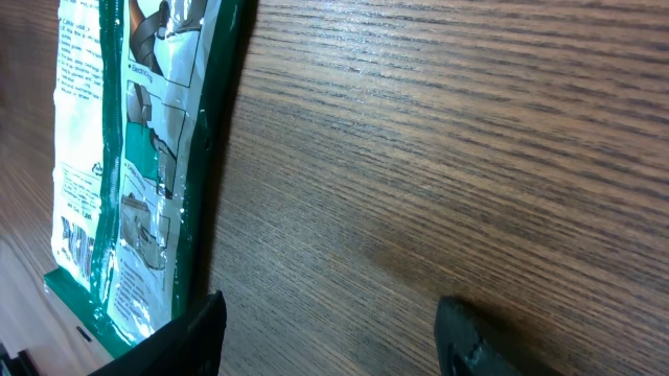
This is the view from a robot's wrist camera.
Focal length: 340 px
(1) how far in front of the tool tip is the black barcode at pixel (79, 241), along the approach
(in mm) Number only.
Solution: 101
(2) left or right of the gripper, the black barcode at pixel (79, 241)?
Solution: left
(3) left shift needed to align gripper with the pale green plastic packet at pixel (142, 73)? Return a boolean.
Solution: True
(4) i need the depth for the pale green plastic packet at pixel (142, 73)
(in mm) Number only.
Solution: 142
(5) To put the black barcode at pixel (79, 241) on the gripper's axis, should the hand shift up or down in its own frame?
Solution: down
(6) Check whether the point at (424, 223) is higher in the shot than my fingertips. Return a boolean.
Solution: True
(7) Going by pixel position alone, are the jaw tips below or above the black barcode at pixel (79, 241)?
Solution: Below
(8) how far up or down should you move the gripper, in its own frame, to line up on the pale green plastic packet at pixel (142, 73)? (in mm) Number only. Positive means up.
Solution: 56
